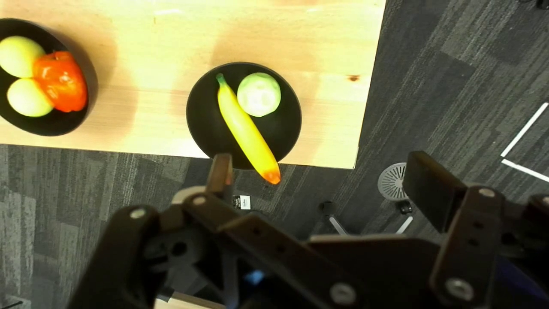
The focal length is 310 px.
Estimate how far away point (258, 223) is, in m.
0.091
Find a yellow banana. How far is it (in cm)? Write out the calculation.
Position in the image: (245, 131)
Endpoints: (219, 89), (277, 183)
Size in the image = √((277 − 219)² + (183 − 89)²) = 110 px
Physical size ≈ 17.1 cm
Distance from the camera = focal length × physical size ÷ size in the image = 310 × 17.1 ÷ 110 = 48.2 cm
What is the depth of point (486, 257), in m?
0.076
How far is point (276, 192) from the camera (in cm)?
165.9
